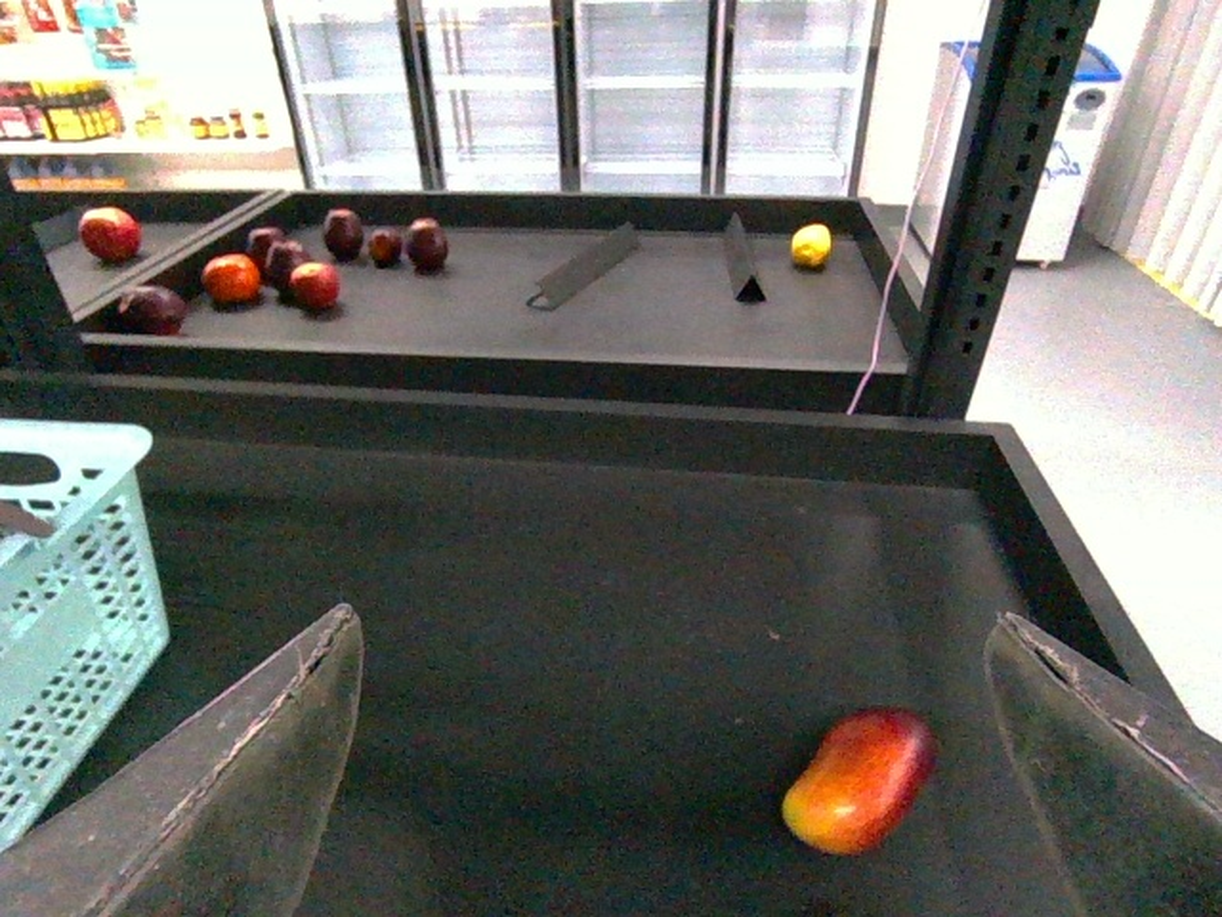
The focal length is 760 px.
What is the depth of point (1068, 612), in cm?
59.7
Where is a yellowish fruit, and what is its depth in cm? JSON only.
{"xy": [812, 239], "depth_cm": 129.2}
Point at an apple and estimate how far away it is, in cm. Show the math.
Position in the image: (107, 230)
Endpoints: (109, 207), (109, 262)
Apparent size = 262 - 207 = 55 px
Physical size: about 10.1 cm
Depth = focal length * physical size / apparent size = 760 * 10.1 / 55 = 139.6 cm
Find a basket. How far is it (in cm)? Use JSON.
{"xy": [83, 612], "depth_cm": 51.2}
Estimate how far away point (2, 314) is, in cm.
87.2
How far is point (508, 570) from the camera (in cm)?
69.8
